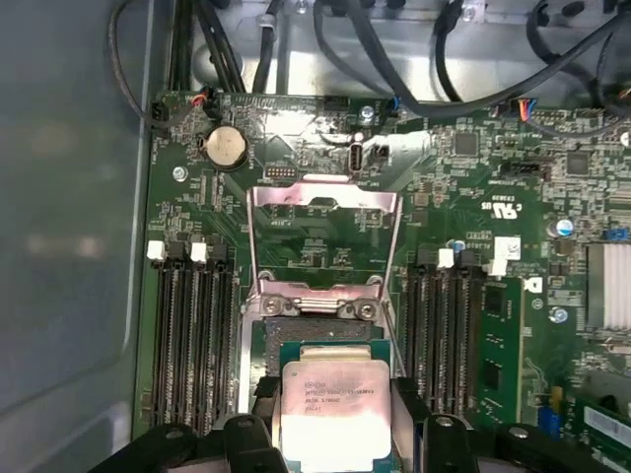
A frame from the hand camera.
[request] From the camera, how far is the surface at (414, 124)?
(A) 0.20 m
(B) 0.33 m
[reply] (A)
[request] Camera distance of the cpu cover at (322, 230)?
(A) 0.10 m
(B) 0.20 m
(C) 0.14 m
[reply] (B)
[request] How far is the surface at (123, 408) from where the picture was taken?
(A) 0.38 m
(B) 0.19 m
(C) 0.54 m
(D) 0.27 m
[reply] (B)
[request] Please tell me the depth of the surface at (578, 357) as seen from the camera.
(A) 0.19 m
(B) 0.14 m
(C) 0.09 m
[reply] (A)
